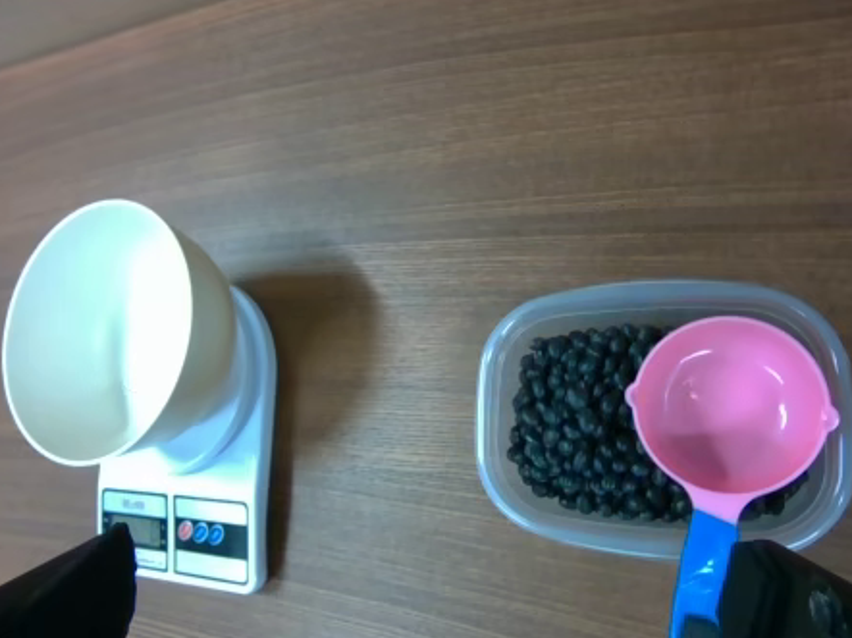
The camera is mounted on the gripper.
To avoid the white scale seen at column 186, row 488, the gripper should sidestep right.
For the bowl seen at column 665, row 303 to get to the white scale seen at column 186, row 488, it must be dragged across the image to the left.
toward the white scale seen at column 186, row 488, the camera-relative depth direction for the bowl seen at column 665, row 303: farther
the depth move for the scoop seen at column 725, row 396 to reach the white scale seen at column 186, row 488, relative to the camera, is farther
